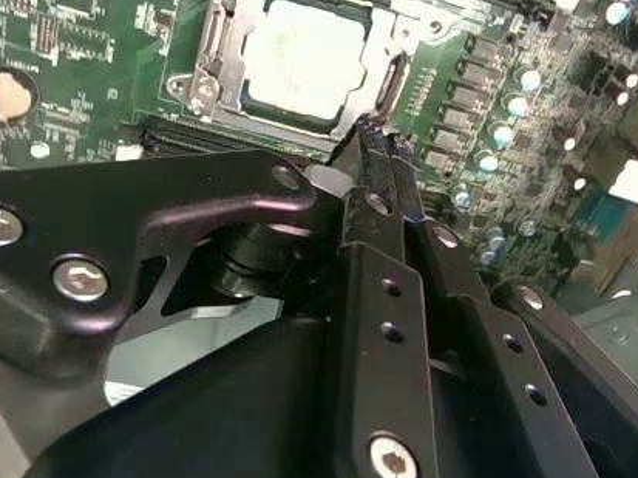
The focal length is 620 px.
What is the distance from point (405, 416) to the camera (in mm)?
70

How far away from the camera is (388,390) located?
0.239ft

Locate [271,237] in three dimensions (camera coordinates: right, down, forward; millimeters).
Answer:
(-8, 0, 107)

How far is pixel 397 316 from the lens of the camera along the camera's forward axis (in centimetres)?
8.7

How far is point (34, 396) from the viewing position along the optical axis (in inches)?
2.67

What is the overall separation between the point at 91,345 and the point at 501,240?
0.250 meters

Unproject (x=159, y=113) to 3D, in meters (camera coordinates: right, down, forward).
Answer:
(-0.068, -0.054, 0.260)

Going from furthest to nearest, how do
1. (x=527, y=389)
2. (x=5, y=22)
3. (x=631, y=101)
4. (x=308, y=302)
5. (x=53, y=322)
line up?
(x=631, y=101)
(x=5, y=22)
(x=308, y=302)
(x=527, y=389)
(x=53, y=322)

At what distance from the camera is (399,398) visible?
7.2 centimetres

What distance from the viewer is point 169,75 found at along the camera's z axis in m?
0.251

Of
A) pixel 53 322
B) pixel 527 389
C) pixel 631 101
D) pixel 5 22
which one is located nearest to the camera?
pixel 53 322

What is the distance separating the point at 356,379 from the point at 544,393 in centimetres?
3.1

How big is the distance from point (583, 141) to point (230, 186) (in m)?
0.220

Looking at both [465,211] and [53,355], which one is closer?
[53,355]

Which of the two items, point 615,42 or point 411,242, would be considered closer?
point 411,242

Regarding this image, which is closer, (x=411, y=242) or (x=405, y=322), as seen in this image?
(x=405, y=322)

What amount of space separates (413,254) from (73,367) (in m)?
0.071

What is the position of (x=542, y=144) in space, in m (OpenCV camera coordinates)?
(0.101, -0.043, 0.272)

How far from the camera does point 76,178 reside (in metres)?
0.084

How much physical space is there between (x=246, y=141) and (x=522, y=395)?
0.672 feet

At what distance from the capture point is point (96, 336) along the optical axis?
68 millimetres

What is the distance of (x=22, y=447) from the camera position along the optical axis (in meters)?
0.063
